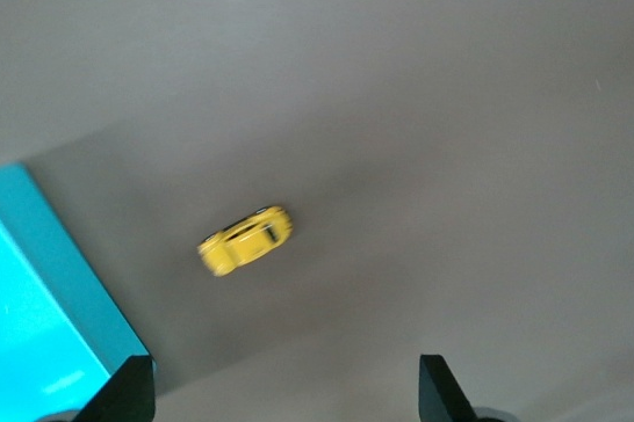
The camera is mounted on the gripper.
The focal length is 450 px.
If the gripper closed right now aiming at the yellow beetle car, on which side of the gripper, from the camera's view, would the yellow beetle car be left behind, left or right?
left
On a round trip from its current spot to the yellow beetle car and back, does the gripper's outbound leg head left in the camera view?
yes
